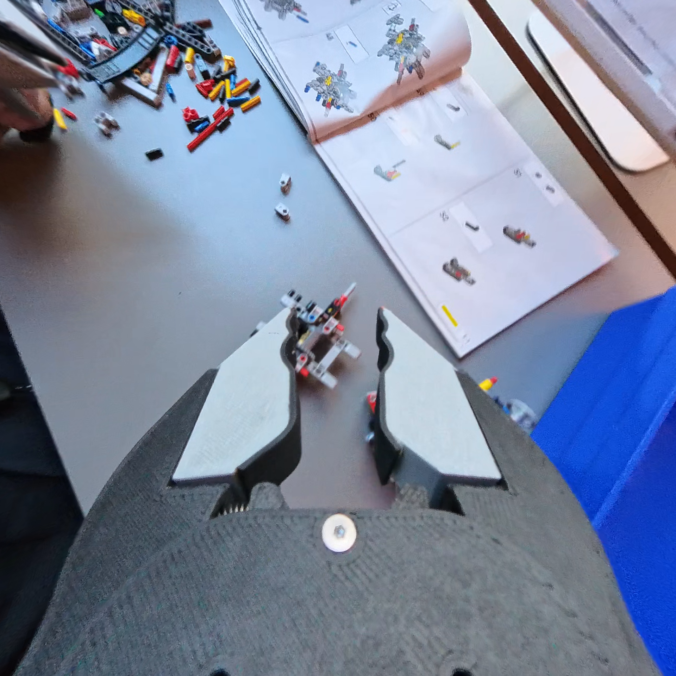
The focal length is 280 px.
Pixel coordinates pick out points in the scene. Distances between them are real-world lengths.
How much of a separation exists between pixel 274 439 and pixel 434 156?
327 millimetres

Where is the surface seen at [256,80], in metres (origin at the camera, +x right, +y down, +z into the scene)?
(-0.085, -0.270, 0.297)

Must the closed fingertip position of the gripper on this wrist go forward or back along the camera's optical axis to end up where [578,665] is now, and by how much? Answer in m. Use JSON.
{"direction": "back", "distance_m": 0.116}

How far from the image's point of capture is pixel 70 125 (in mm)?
287

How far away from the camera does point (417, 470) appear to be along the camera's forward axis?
0.066m

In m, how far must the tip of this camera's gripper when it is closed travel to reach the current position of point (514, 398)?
0.205

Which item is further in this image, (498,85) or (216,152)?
(498,85)

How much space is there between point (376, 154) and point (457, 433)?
30.3cm

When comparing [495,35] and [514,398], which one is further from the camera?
[495,35]

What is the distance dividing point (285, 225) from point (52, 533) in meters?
0.348

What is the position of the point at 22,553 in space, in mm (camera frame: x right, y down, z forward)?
(-260, 177, 233)

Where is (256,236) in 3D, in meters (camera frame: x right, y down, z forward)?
(-0.079, -0.099, 0.276)

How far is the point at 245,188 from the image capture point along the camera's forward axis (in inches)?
11.17

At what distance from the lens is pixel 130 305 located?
261 mm

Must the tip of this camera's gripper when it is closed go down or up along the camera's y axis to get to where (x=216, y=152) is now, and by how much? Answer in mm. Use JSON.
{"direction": "up", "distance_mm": 174}

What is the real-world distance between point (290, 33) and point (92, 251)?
306 millimetres

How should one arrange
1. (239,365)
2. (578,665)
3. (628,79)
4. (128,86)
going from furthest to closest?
(128,86) → (628,79) → (239,365) → (578,665)

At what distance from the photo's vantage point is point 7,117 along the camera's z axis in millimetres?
232

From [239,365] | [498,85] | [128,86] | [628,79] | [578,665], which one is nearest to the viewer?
[578,665]

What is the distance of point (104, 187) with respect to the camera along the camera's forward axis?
278 millimetres

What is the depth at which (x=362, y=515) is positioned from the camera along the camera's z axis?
52 millimetres

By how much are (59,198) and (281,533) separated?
1.259 feet

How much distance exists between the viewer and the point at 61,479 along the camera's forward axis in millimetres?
262

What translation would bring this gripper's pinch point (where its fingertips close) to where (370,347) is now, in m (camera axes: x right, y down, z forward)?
(0.030, 0.023, 0.110)

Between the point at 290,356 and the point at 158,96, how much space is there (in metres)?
0.351

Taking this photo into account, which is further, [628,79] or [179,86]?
[179,86]

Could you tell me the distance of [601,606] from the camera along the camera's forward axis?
0.045 meters
